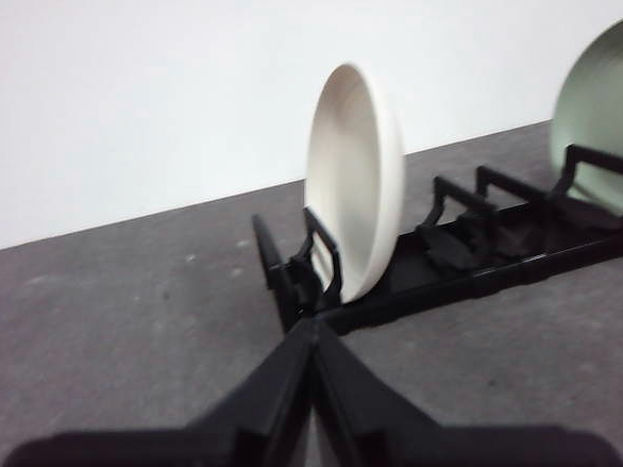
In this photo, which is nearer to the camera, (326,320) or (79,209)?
(326,320)

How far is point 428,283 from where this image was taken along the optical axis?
0.410 meters

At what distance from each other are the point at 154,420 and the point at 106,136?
47.2 centimetres

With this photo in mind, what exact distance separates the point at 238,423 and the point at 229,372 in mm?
312

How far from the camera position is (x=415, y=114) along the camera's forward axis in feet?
2.581

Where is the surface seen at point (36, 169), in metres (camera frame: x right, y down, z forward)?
(-0.384, -0.089, 0.679)

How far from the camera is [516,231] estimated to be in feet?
1.624

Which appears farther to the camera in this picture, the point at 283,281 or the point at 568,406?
the point at 283,281

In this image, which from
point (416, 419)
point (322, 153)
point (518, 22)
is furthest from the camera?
point (518, 22)

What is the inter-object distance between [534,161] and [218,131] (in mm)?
455

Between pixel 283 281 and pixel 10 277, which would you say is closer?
pixel 283 281

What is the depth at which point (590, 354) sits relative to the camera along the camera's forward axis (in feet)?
1.098

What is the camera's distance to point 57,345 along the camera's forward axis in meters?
0.447

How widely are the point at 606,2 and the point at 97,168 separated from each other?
2.773ft

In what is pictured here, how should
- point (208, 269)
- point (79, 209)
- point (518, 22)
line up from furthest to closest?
point (518, 22), point (79, 209), point (208, 269)

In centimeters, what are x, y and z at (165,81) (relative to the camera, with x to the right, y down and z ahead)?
(-20.3, -21.2, 67.6)

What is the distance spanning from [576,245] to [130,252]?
0.502 metres

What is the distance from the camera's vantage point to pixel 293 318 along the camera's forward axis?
1.258ft

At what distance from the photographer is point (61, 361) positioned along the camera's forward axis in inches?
16.64

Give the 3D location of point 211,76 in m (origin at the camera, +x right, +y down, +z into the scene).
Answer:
(-0.142, -0.223, 0.688)

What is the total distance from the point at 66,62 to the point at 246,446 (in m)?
0.707

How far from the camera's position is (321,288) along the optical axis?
1.390 feet

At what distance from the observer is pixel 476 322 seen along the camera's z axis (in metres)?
0.384
